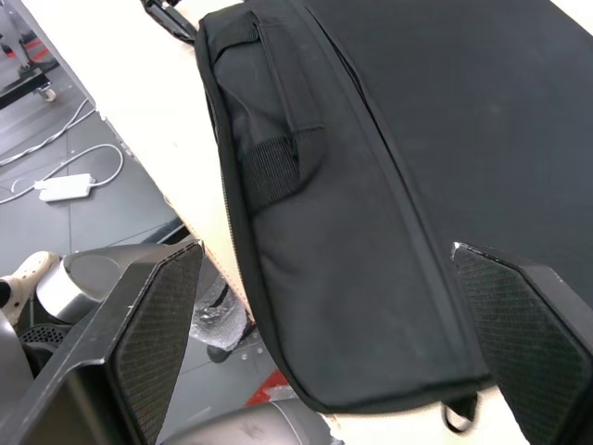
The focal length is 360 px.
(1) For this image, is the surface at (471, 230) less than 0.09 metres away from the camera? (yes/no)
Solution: No
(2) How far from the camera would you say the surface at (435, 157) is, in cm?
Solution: 24.5 centimetres
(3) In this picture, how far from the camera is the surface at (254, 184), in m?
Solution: 0.248 metres
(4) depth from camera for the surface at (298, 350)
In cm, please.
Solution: 19.0 centimetres
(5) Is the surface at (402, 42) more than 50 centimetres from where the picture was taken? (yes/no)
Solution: No
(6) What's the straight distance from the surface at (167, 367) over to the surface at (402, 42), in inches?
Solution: 12.4 inches
